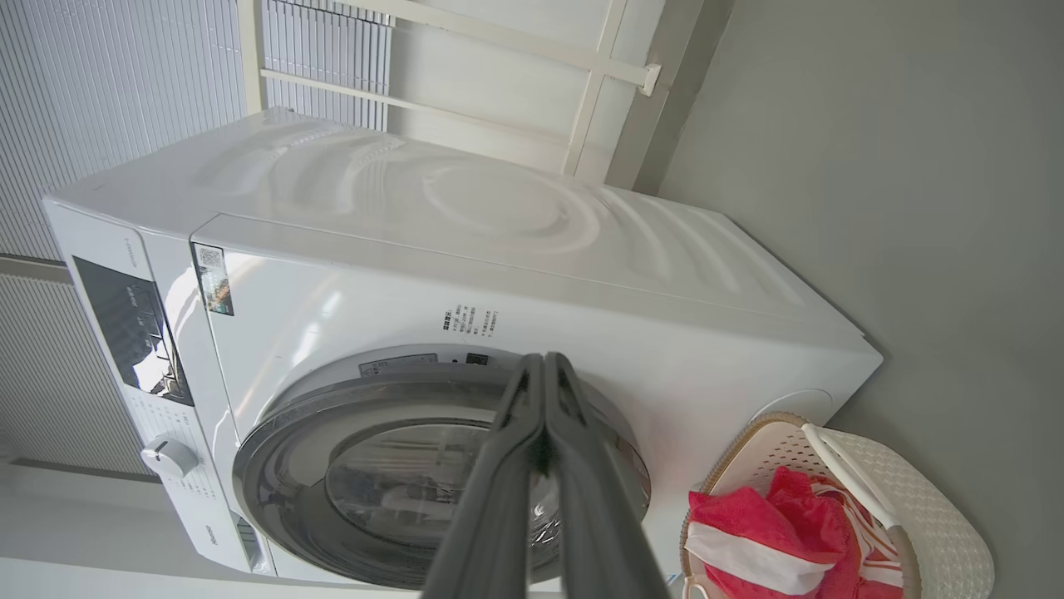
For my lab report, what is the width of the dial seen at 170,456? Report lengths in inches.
About 2 in across.
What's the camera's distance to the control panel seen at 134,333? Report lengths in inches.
14 in.
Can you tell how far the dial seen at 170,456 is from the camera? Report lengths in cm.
I'd estimate 44 cm.
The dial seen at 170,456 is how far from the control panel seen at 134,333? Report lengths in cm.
~17 cm
